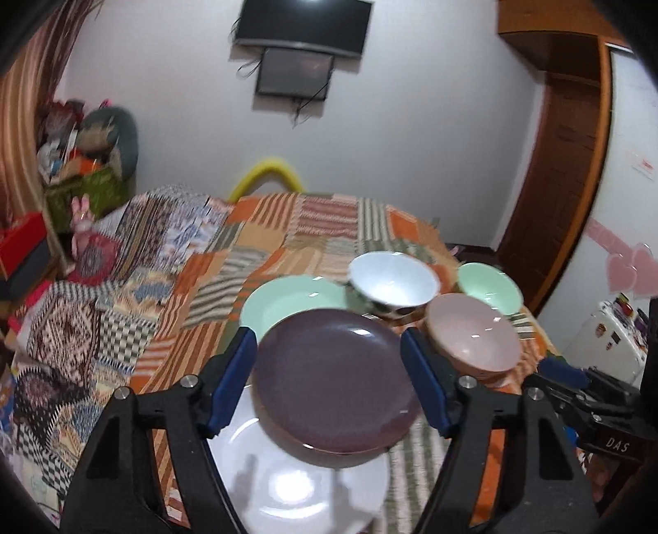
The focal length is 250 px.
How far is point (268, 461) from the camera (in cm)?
18.7
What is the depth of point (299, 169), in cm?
146.0
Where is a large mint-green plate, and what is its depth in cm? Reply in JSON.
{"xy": [282, 297], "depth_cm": 38.2}
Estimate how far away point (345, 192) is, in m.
1.606
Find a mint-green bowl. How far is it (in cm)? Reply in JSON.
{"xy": [480, 280], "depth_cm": 44.6}
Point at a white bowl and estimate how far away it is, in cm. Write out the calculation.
Position in the image: (391, 279)
Edges: (350, 263), (435, 294)
Span in pixels = √((435 − 350)² + (294 − 263)²) = 90 px
Actual span ≈ 14.5 cm
Distance from the camera = focal length × actual span / span in pixels = 250 × 14.5 / 90 = 40.3 cm
